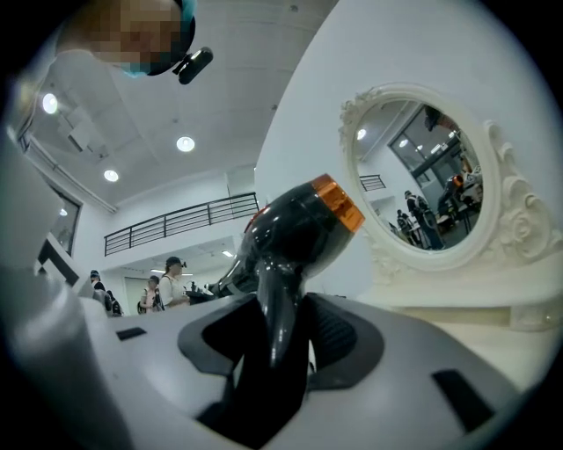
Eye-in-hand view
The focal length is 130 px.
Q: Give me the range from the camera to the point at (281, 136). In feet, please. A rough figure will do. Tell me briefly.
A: Approximately 4 feet.
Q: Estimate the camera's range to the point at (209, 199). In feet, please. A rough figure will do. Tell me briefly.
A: 12 feet from the camera.
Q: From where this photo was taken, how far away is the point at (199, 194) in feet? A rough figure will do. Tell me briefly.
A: Looks like 12 feet.
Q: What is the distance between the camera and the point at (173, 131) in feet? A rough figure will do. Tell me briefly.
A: 8 feet, roughly.
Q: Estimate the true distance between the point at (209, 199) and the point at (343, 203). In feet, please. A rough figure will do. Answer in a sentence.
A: The distance is about 14 feet.
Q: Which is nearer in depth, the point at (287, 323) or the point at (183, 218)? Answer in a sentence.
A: I'd say the point at (287, 323).
